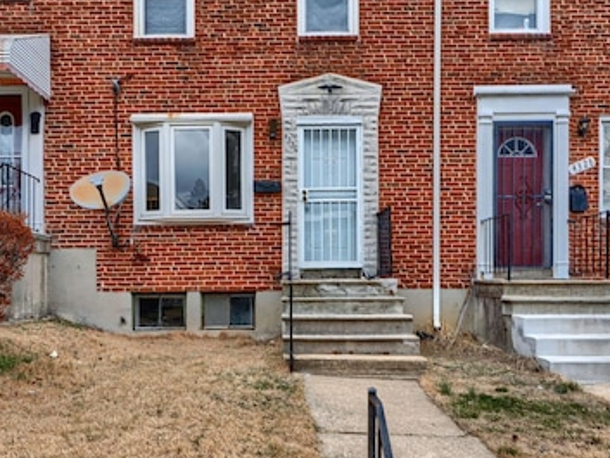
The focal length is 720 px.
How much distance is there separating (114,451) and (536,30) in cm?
855

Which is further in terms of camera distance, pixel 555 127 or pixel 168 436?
pixel 555 127

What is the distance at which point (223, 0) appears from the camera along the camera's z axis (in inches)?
400

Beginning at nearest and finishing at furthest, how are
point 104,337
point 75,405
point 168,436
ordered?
1. point 168,436
2. point 75,405
3. point 104,337

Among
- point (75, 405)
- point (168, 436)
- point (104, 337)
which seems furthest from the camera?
point (104, 337)

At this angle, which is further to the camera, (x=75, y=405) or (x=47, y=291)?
(x=47, y=291)

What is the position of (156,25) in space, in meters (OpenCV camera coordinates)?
(-2.16, -2.96, 10.26)

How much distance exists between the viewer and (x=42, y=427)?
501 centimetres

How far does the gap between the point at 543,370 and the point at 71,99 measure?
713 centimetres

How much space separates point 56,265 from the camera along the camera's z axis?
1009 cm

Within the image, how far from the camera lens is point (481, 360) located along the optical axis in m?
8.68

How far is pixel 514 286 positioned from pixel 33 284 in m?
6.24

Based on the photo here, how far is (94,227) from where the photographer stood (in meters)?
10.1

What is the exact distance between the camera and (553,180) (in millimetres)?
10357

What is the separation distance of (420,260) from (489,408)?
4.13 metres

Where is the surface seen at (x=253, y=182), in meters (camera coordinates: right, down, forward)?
(-0.74, -0.67, 10.19)

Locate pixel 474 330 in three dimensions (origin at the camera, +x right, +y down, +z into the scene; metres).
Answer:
(2.33, 1.40, 10.08)

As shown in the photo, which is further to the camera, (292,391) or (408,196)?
(408,196)

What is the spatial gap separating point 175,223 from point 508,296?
15.0 ft

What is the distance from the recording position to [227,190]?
10.2 metres

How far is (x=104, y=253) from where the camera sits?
1013 centimetres

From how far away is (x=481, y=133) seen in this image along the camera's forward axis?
10298 mm

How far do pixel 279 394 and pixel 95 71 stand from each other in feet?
19.5
